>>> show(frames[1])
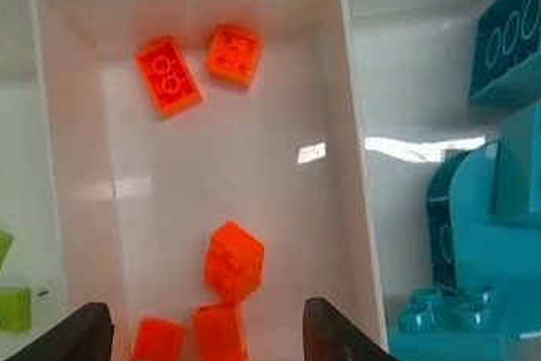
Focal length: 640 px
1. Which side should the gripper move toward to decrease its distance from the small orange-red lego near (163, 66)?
left
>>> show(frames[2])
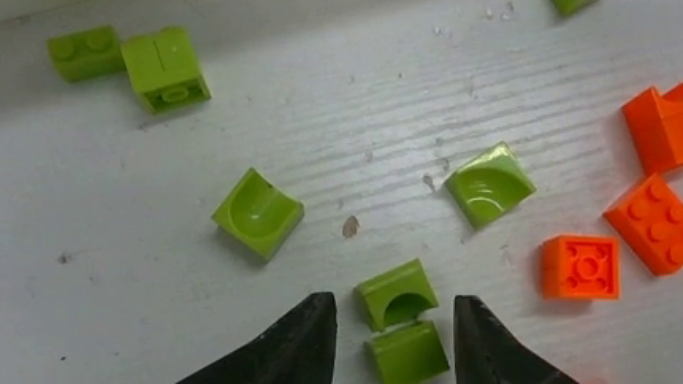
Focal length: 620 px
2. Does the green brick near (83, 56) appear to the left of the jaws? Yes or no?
yes
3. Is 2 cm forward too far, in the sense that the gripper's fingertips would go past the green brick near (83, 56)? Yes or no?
no
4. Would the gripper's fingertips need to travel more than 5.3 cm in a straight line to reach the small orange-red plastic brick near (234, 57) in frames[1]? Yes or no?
yes
